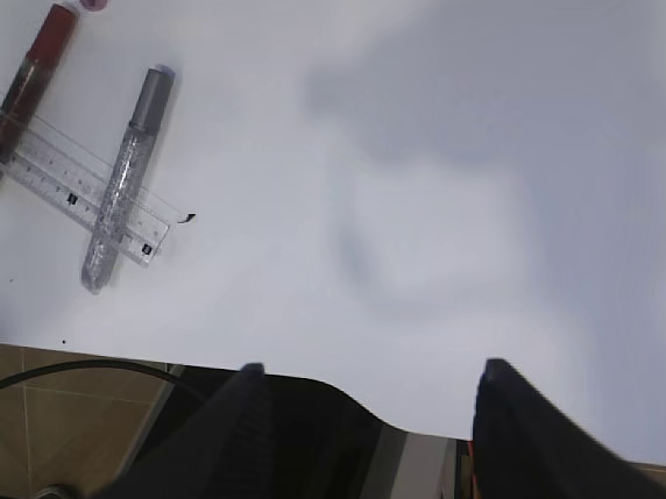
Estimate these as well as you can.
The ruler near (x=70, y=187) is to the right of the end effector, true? no
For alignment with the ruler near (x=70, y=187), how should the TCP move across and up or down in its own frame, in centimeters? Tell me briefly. You'd move 16.2 centimetres to the left and 2.4 centimetres down.
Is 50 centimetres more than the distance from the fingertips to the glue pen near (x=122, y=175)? yes
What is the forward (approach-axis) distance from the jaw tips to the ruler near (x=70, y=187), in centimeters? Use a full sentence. The forward distance from the fingertips along the gripper's pointing direction to the ruler near (x=70, y=187) is 21.1 centimetres.
